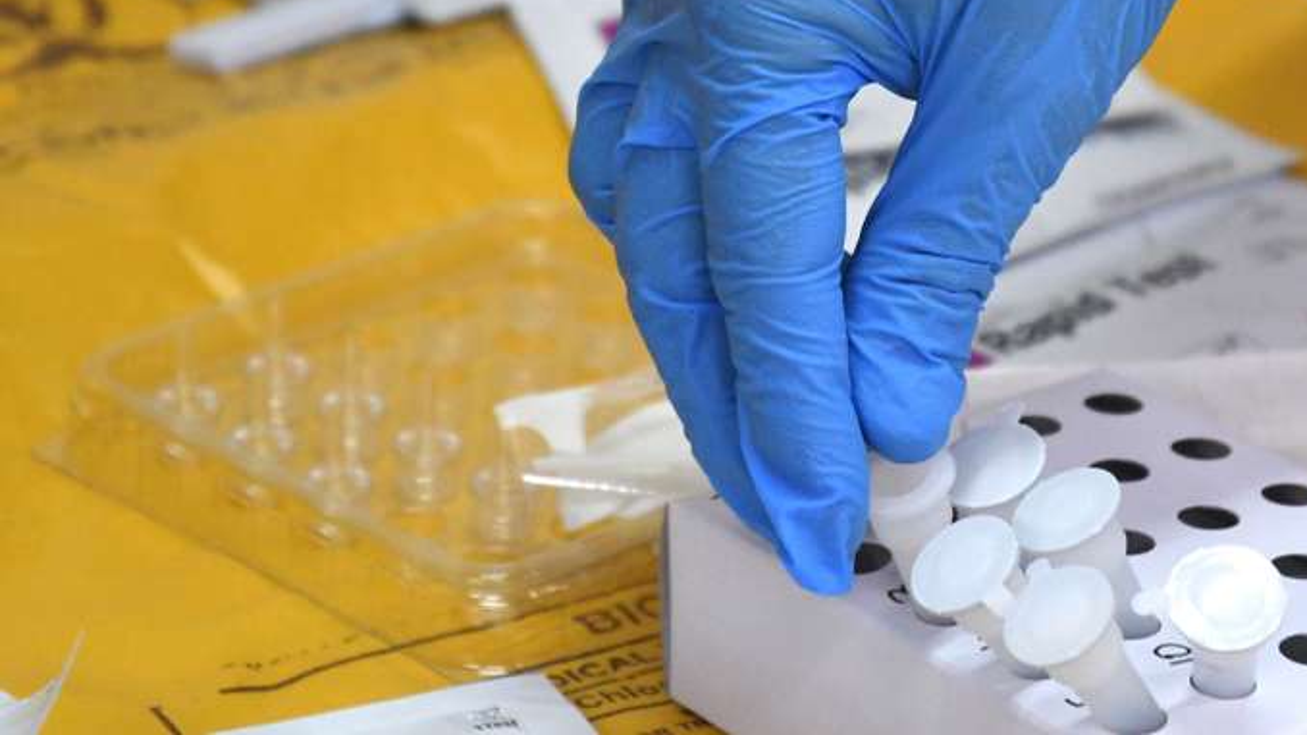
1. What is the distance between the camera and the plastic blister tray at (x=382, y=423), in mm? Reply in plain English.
Looking through the camera, the plastic blister tray at (x=382, y=423) is about 707 millimeters away.
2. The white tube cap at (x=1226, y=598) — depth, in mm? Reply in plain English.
The distance from the camera to the white tube cap at (x=1226, y=598) is 558 millimeters.
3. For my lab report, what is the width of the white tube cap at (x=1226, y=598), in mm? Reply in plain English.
The width across the white tube cap at (x=1226, y=598) works out to 18 millimeters.
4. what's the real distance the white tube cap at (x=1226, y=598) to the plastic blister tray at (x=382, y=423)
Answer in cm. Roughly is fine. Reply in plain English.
The direct distance between the white tube cap at (x=1226, y=598) and the plastic blister tray at (x=382, y=423) works out to 21 centimeters.
